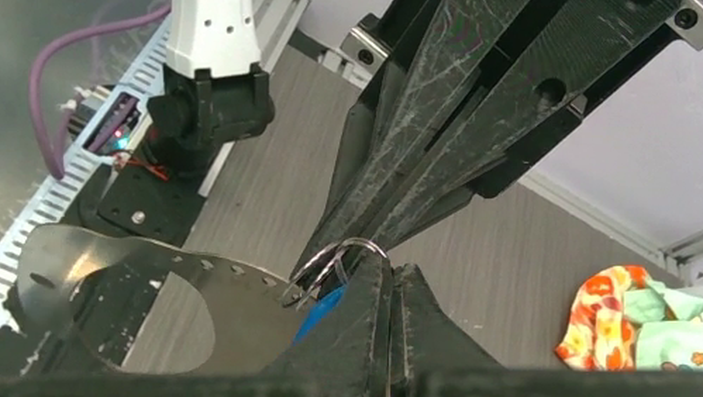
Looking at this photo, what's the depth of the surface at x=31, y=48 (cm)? That's 60.8 cm.
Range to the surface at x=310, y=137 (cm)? 71.4 cm.
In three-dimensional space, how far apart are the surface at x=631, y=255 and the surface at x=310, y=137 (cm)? The distance is about 52.7 cm.
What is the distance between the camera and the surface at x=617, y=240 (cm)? Close to 90.1 cm.
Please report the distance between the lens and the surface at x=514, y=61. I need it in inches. I'd estimate 6.3 in.
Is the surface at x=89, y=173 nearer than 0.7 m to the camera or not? Yes.
